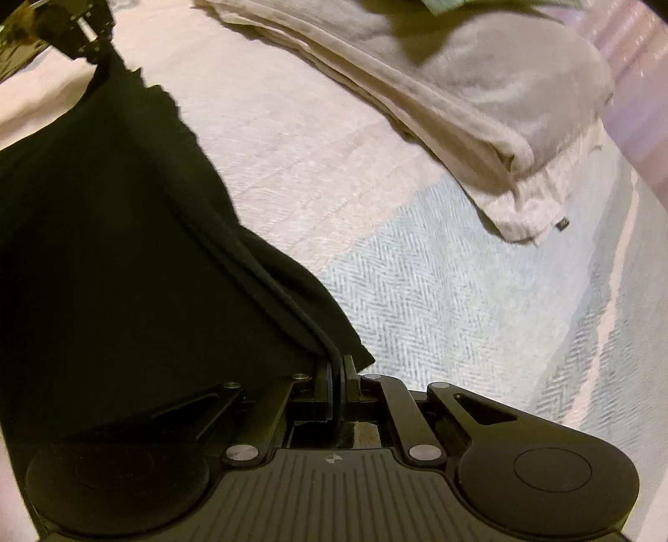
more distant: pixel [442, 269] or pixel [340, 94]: Pixel [340, 94]
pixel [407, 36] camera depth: 25.9 centimeters
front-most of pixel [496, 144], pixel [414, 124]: Pixel [496, 144]
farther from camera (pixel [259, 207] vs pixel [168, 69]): Pixel [168, 69]
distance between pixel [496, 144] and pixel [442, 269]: 13.0 centimeters
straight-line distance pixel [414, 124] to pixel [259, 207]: 19.6 centimeters
